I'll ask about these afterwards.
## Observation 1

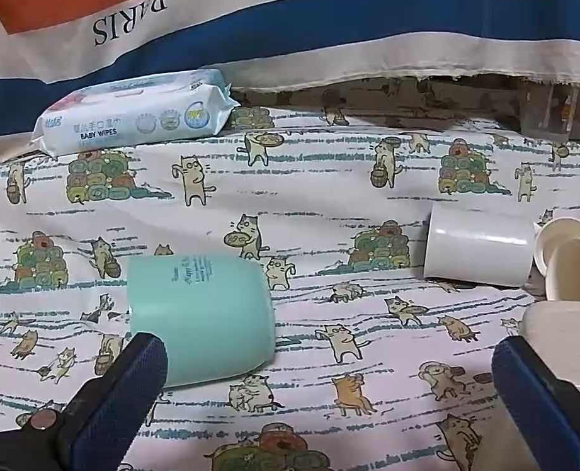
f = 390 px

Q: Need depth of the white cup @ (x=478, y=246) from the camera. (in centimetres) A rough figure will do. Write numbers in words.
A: Thirty-five centimetres.
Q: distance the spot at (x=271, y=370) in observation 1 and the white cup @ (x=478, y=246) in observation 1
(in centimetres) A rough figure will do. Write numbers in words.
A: Twenty-three centimetres.
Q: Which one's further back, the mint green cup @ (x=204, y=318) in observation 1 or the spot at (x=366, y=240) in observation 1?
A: The spot at (x=366, y=240) in observation 1.
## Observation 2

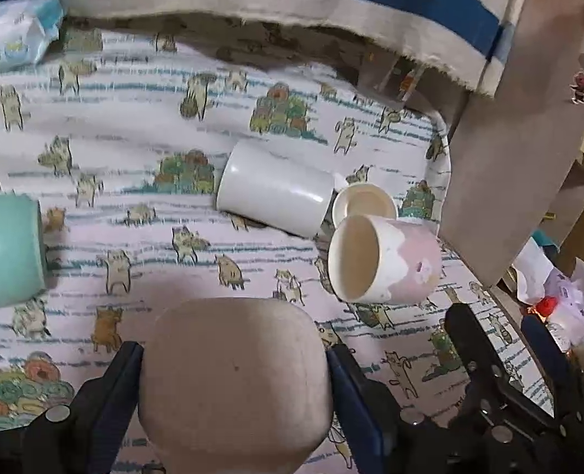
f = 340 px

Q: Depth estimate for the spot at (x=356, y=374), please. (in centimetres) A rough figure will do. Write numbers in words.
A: Nine centimetres.
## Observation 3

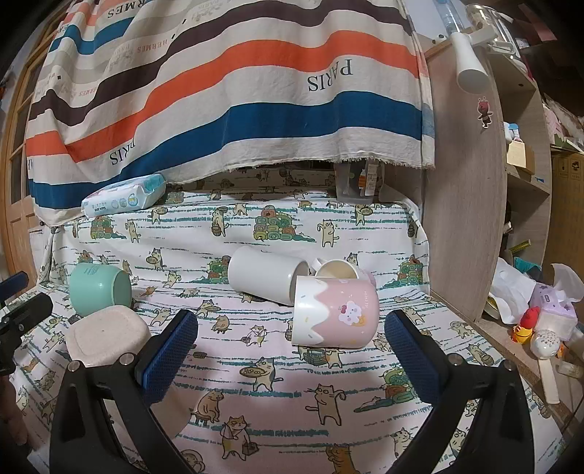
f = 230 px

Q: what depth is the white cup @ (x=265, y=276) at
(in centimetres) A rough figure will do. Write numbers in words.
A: Thirty-three centimetres.
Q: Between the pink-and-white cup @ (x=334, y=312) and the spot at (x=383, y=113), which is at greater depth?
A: The spot at (x=383, y=113).
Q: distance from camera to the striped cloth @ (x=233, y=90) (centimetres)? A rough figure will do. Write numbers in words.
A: Thirty-one centimetres.
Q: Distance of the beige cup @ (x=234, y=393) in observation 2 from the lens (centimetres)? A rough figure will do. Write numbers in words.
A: Eight centimetres.
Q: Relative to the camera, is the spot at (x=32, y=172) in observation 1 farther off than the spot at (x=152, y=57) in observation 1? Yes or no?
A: No.
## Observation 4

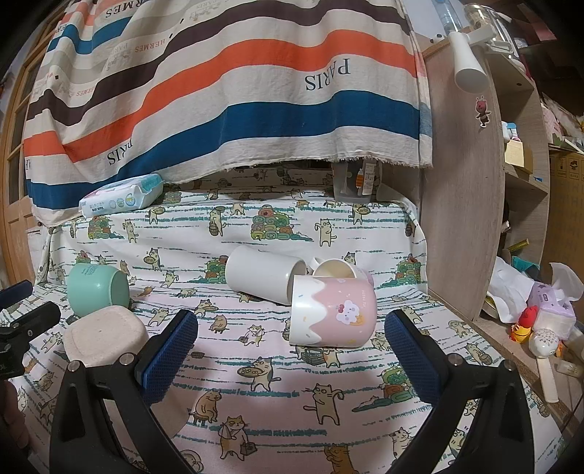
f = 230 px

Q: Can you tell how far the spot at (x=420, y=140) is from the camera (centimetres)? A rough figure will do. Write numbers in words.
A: Thirty-three centimetres.
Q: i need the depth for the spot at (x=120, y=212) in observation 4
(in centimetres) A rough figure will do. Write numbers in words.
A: Thirty-seven centimetres.
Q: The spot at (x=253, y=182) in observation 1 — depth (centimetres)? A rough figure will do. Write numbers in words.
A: Thirty-eight centimetres.
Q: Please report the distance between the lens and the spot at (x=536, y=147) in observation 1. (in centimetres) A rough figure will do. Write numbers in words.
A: Forty-two centimetres.
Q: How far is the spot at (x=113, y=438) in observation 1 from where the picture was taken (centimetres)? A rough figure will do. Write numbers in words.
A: Eight centimetres.
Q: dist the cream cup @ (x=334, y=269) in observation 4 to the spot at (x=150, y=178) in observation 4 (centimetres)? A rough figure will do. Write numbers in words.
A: Forty-three centimetres.
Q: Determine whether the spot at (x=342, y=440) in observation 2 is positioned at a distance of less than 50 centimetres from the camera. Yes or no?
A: Yes.
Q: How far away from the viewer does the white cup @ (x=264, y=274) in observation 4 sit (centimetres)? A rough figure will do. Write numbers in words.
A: Thirty-three centimetres.
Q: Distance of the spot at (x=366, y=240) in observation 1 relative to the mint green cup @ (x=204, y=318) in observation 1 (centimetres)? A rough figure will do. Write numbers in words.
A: Twenty-five centimetres.
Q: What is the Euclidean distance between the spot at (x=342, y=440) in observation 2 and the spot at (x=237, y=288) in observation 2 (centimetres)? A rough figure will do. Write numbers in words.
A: Sixteen centimetres.
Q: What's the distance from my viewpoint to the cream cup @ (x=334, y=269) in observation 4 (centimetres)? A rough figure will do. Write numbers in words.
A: Thirty-four centimetres.
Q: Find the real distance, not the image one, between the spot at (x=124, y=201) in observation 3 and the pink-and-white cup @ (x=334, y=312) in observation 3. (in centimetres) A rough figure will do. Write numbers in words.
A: Forty-four centimetres.
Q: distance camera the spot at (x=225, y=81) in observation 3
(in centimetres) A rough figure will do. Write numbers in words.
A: Thirty-one centimetres.
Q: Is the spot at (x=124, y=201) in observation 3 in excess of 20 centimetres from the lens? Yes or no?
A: Yes.
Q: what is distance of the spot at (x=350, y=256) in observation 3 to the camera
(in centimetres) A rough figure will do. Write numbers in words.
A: Forty-three centimetres.
